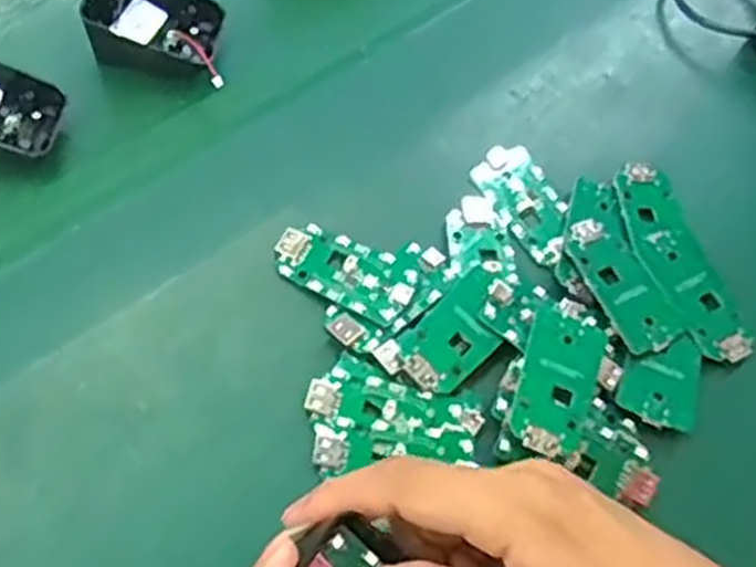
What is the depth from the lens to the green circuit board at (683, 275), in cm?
39.7
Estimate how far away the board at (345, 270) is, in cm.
39.1
